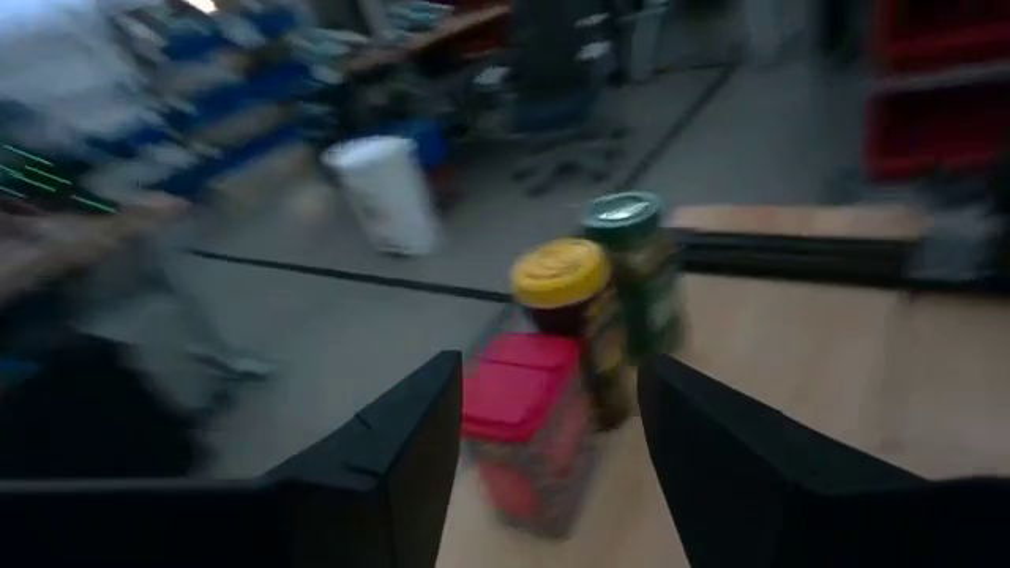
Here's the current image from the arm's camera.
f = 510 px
How far is the green lid at pixel x=622, y=213 located from the jar at pixel x=562, y=289? Answer in a sentence. Answer: That's roughly 2.7 in.
Ignore everything else; how wide is the green lid? Tell me briefly. Answer: 1.6 in, roughly.
